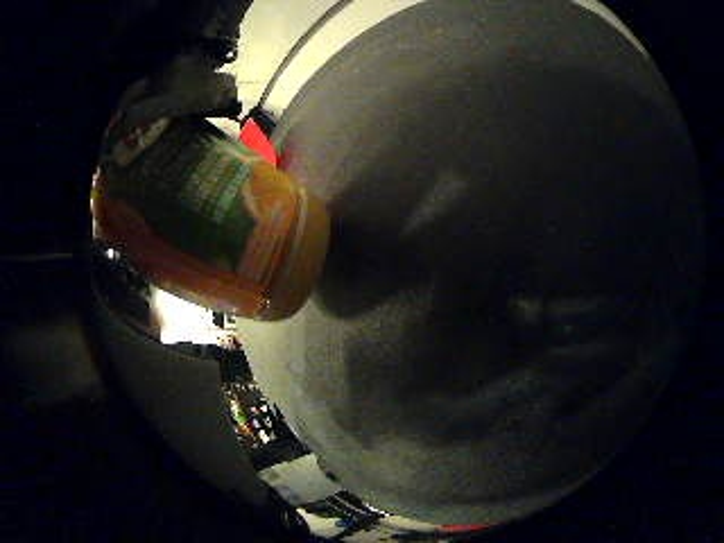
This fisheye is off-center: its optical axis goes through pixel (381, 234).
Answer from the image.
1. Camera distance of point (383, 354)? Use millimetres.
about 64 millimetres
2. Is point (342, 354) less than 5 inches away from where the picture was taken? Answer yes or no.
yes
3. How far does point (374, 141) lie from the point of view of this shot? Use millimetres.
about 103 millimetres
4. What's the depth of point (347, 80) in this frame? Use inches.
about 7 inches
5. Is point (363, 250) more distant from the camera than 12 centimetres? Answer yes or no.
no
